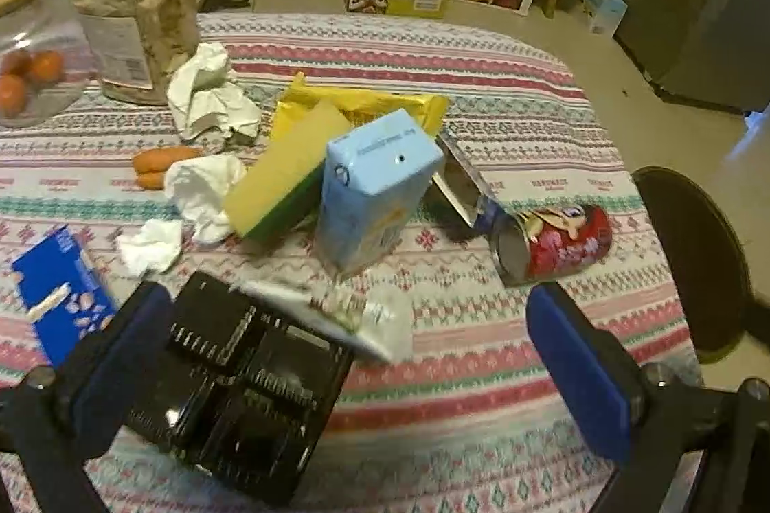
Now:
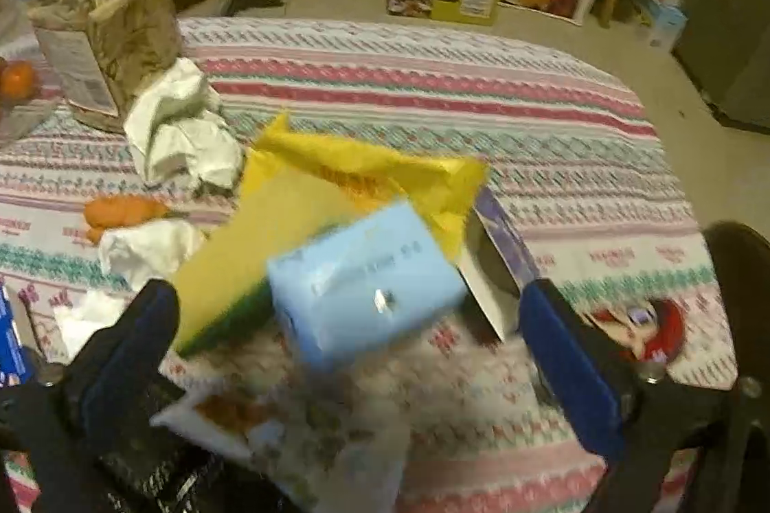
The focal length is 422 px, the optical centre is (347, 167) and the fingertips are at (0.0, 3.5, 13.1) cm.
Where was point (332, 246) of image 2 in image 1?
[364, 130]
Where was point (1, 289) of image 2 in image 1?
[65, 227]
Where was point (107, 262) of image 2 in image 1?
[171, 190]
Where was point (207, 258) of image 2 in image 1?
[257, 171]
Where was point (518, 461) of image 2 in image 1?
[496, 329]
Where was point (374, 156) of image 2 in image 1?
[370, 98]
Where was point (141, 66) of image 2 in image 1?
[170, 48]
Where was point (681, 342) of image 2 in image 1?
[612, 242]
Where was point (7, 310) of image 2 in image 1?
[73, 244]
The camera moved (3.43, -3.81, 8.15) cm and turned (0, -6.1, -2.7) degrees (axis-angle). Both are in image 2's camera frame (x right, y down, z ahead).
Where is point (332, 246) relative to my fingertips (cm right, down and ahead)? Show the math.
In image 1: (364, 130)
Lens distortion: small
With the camera's turn undone = (364, 130) rotated by (0, 6.1, 2.7) degrees = (411, 132)
Shift in y = 132 − 246 = -114 px
Pixels from centre = 132 − 167 = -35 px
Depth = (focal length × move down − pixels from centre × move ahead) / shift = (422 × (-3.81) − (-35) × 8.15) / (-114) = (-1607.82 − (-285.25)) / (-114) = -1322.57 / (-114) = 11.6 cm
Right of the camera = (x − centre x) × depth / focal length = (332 − 347) × 11.6 / 422 = -0.4 cm
Down from the camera = (y − centre y) × depth / focal length = (246 − 167) × 11.6 / 422 = 2.2 cm
From the fingertips = (right, down, depth) − fingertips = (-0.4, 2.2, 11.6) − (0.0, 3.5, 13.1) = (-0.4, -1.3, -1.5) cm
Would the fingertips close on that exact spot? maybe
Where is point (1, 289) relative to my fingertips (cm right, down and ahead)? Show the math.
In image 1: (65, 227)
Lens distortion: too large to triangulate
Depth by eye ≈ 17.5 cm
Right of the camera ≈ -20.0 cm
Down from the camera ≈ 7.1 cm
From the fingertips = (right, down, depth) − fingertips = (-20.0, 7.1, 17.5) − (0.0, 3.5, 13.1) = (-20.0, 3.6, 4.4) cm
Would the fingertips close on that exact spot? no
